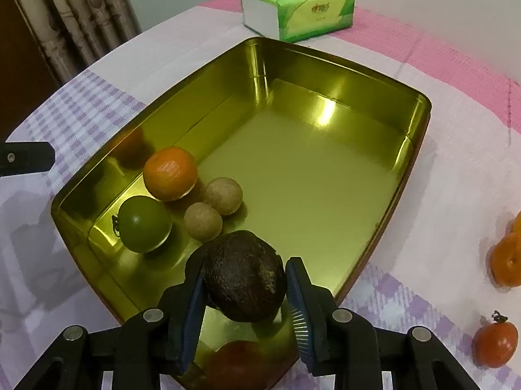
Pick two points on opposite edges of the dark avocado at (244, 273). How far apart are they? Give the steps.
Physical size ~ 3.9 cm
Endpoints: (232, 232), (258, 322)
Apparent size = sqrt((258 - 232)**2 + (322 - 232)**2) = 94 px
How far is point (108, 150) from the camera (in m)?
0.174
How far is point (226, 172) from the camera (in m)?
0.202
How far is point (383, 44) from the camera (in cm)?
29.2
